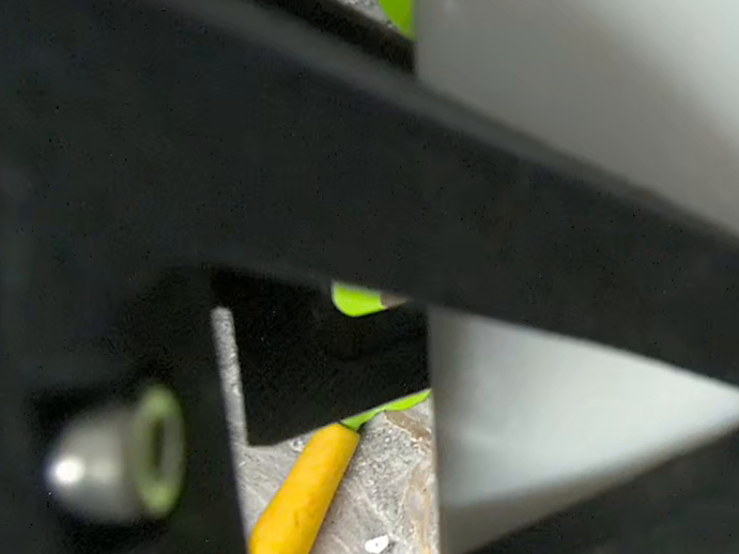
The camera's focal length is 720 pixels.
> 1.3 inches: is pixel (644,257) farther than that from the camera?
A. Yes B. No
A
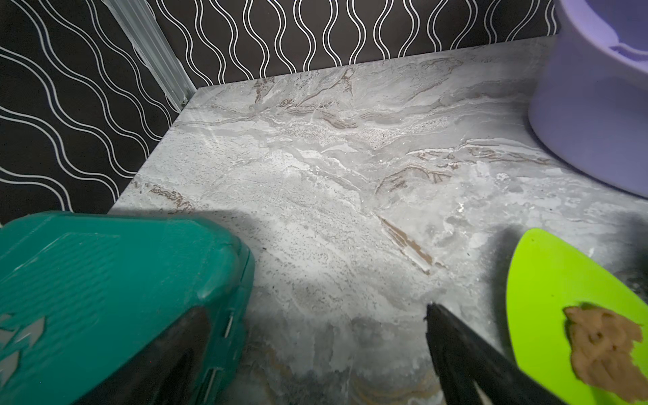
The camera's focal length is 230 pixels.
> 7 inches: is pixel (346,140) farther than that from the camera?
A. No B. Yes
B
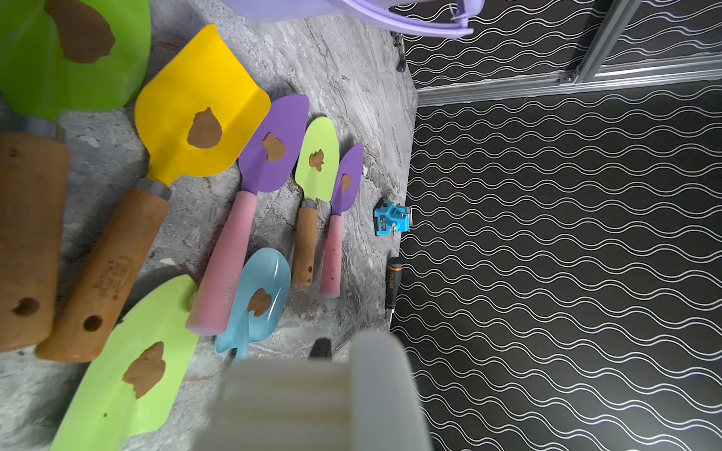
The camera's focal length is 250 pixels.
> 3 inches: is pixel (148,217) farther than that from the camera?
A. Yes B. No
A
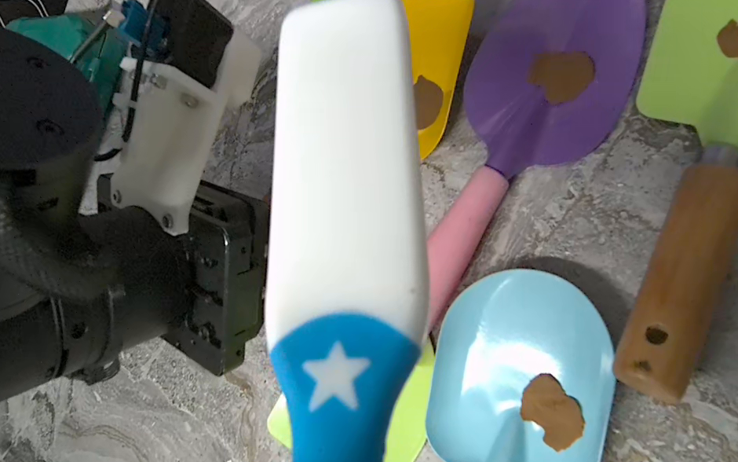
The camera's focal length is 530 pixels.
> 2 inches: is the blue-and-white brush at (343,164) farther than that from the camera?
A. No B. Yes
B
